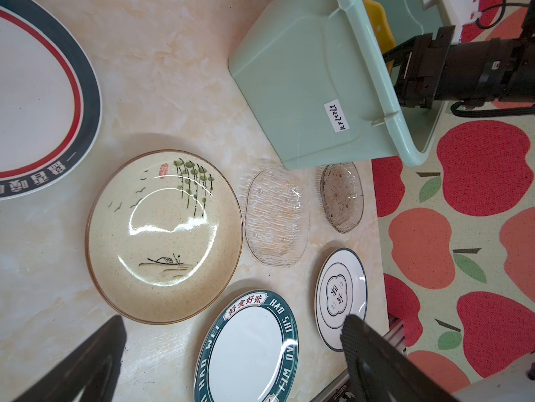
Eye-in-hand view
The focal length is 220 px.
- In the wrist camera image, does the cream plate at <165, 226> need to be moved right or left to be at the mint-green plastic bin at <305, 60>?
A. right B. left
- A. right
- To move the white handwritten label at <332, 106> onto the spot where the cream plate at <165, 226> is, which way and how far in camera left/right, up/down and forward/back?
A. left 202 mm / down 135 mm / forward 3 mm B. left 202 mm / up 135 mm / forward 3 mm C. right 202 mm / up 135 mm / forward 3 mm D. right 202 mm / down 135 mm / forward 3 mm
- A. left 202 mm / down 135 mm / forward 3 mm
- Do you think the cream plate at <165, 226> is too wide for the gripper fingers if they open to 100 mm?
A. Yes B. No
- A. Yes
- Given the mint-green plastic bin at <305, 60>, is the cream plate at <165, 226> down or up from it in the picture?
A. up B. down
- B. down
